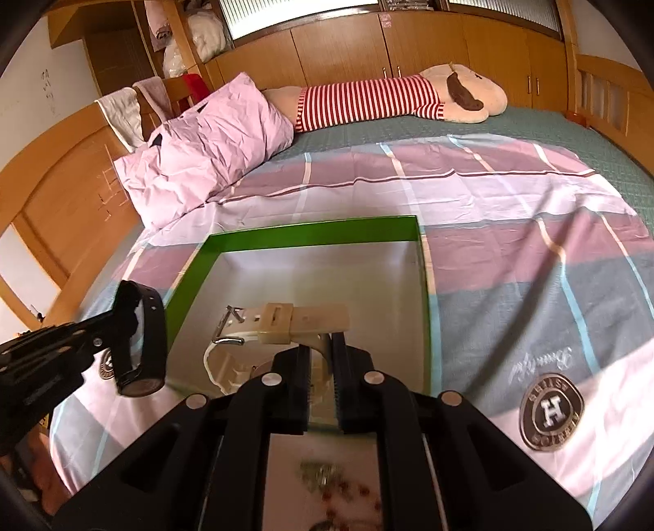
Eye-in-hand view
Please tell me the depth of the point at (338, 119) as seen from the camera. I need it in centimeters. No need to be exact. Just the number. 80
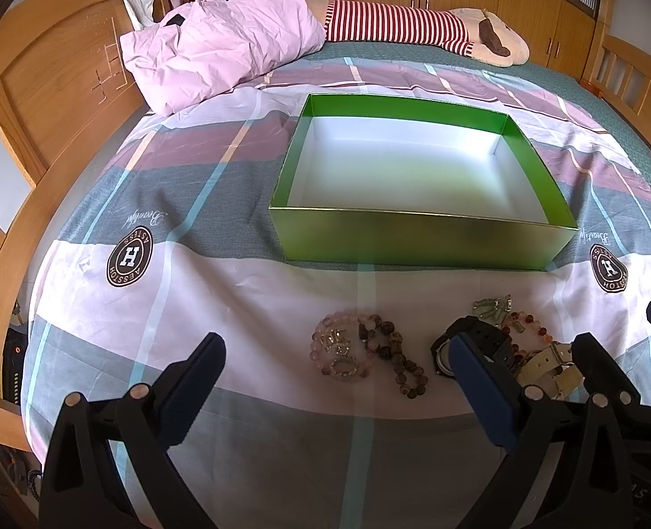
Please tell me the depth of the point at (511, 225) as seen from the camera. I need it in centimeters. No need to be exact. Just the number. 18
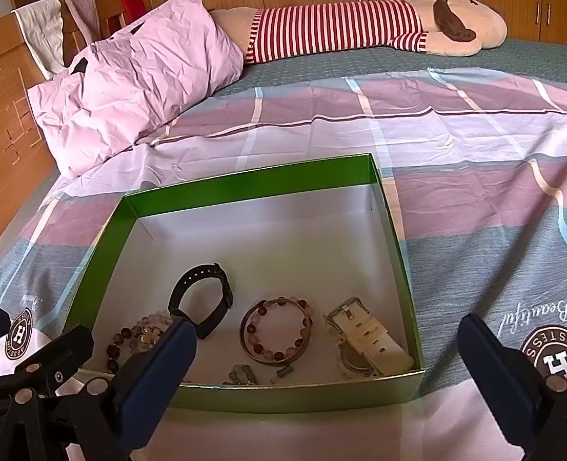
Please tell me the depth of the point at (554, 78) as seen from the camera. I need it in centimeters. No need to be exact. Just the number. 53
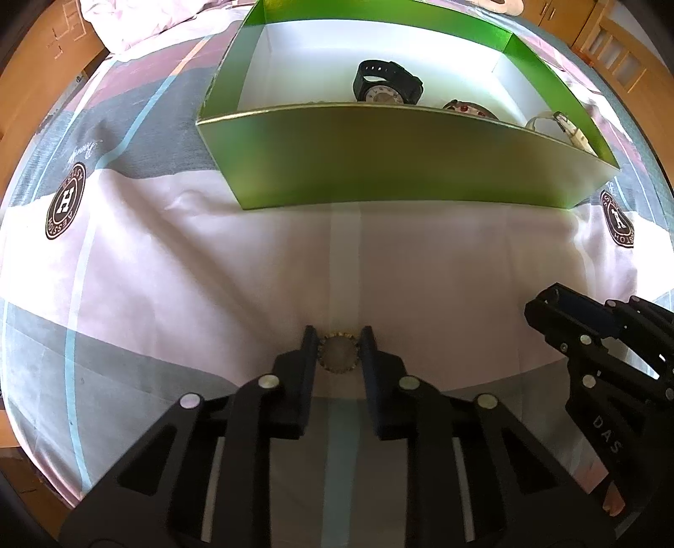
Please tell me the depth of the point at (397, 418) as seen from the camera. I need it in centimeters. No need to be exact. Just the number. 7
